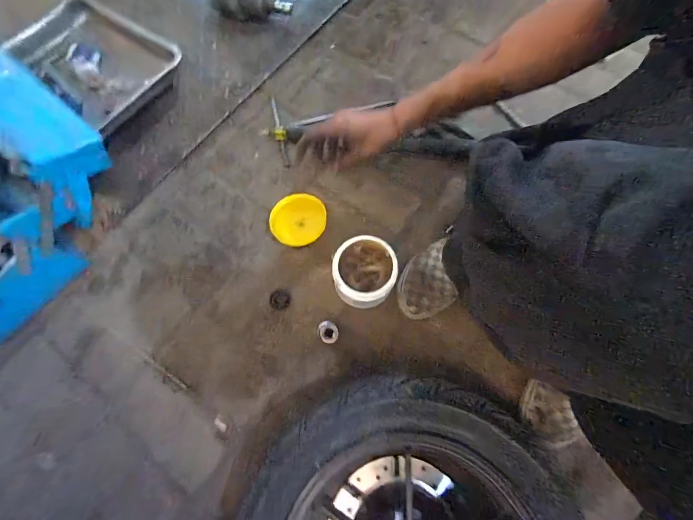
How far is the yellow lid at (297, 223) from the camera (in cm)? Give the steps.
Edge pixels: (268, 220), (327, 220)
Actual size ≈ 11.3 cm
Size in the image = 327 - 268 = 59 px
Focal length ≈ 300 px
Depth = focal length * actual size / size in the image = 300 * 11.3 / 59 = 57.5 cm
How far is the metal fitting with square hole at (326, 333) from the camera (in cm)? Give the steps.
Edge pixels: (328, 320), (328, 344)
Actual size ≈ 4.0 cm
Size in the image = 344 - 320 = 24 px
Depth = focal length * actual size / size in the image = 300 * 4.0 / 24 = 50.0 cm
